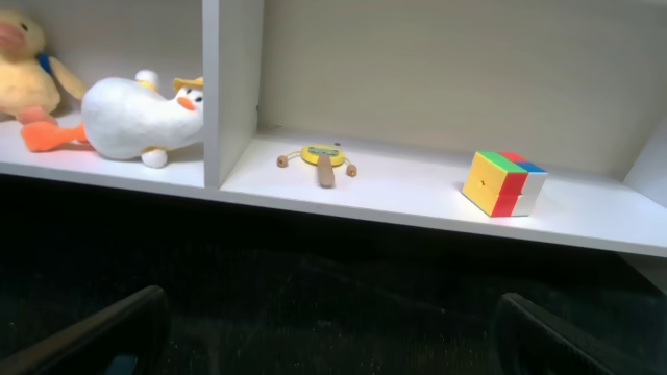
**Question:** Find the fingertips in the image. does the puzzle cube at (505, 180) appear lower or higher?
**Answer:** higher

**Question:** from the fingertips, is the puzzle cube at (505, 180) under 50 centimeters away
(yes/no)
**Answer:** yes

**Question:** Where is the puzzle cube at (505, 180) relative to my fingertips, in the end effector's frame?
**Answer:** right 15.7 centimeters / down 6.7 centimeters / forward 21.2 centimeters

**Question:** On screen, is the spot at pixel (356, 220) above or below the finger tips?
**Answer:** above

